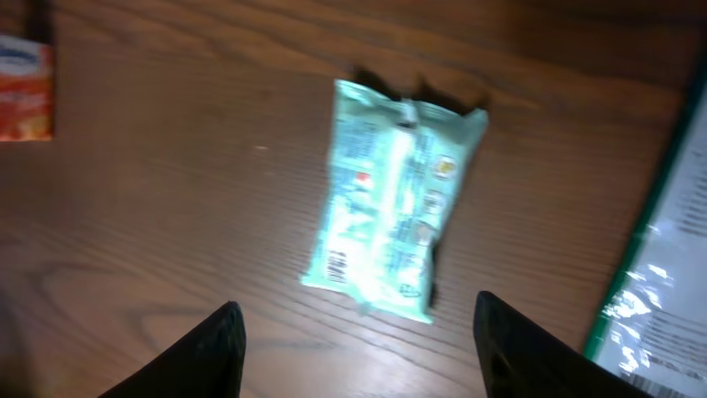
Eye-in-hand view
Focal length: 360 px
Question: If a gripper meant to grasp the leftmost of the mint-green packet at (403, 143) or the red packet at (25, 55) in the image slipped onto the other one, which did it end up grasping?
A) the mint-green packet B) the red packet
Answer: A) the mint-green packet

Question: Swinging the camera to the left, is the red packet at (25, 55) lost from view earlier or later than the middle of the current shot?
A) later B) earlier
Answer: A) later

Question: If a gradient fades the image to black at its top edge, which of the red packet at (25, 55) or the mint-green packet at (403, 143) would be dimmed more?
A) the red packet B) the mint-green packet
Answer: A) the red packet

